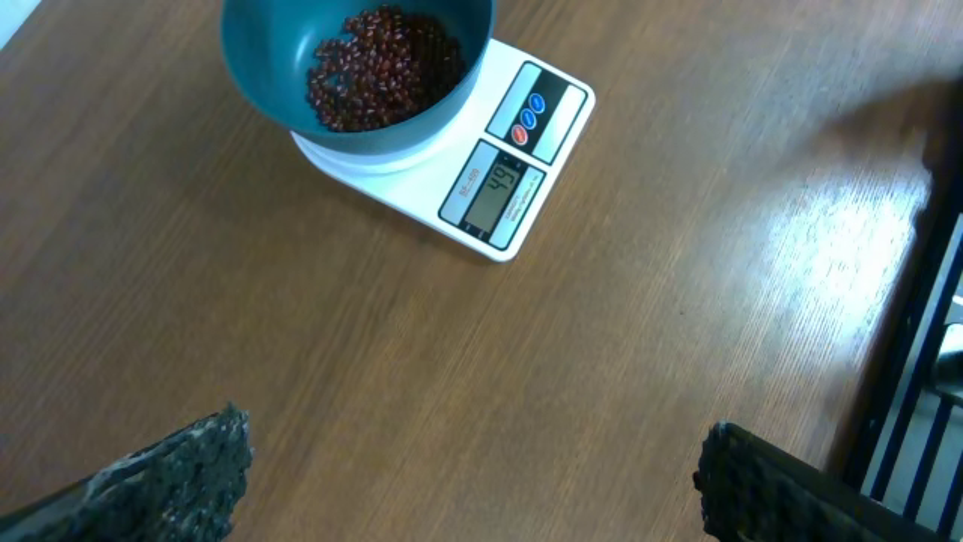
What direction, left or right, puts the gripper in line with the teal bowl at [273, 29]? Answer: Left.
How far does the teal bowl lie from the point of view of this shot? Answer: Approximately 13.1 in.
how far forward must the claw go to be level with the scale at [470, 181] Answer: Approximately 10.9 in.
How far laterally do the gripper fingers have to travel to be aligned with the scale? Answer: 0.3 in to the left.
